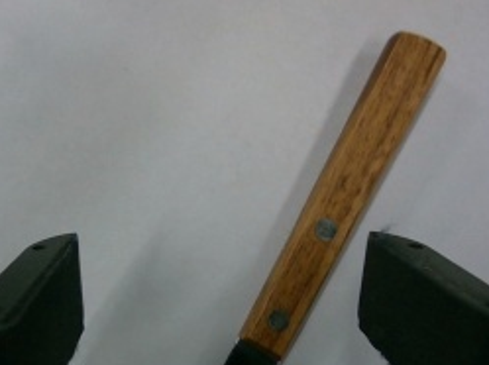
Suppose the fingers open to 30 mm. Is the wooden handle at column 342, row 195 too wide to slip between them? Format: JSON
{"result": false}
hey, quick one: which side does the wooden handle at column 342, row 195 need to scoot toward to be centred horizontally in the picture? Format: JSON
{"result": "left"}
